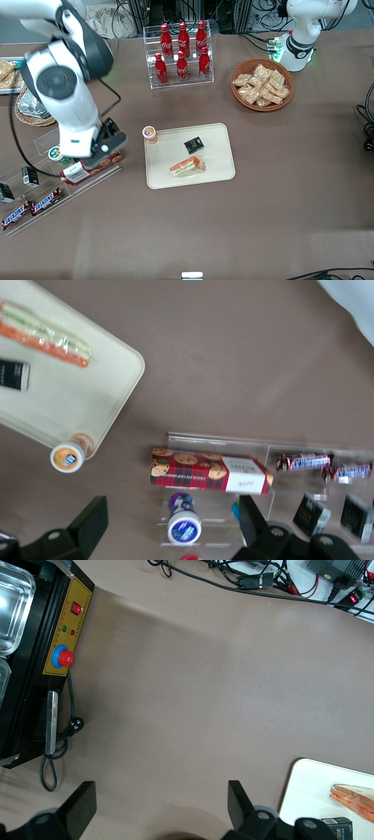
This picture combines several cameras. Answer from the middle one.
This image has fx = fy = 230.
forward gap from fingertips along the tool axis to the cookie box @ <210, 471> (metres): 0.26
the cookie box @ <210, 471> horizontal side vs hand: right
